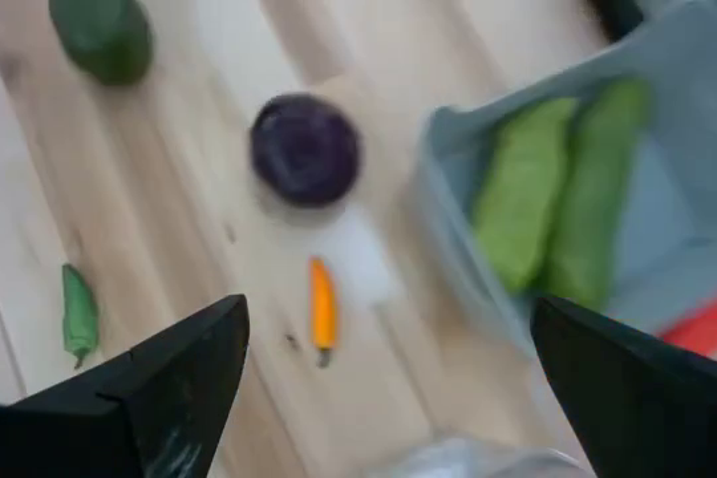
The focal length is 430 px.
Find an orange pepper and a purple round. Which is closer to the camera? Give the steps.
Orange pepper: at (321, 308), depth ≈ 25.4 cm
Purple round: at (307, 145), depth ≈ 22.8 cm
Depths: 22.8 < 25.4
Closer to the camera: purple round
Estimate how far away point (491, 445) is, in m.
0.255
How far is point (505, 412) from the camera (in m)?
0.260
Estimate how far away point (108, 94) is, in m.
0.283
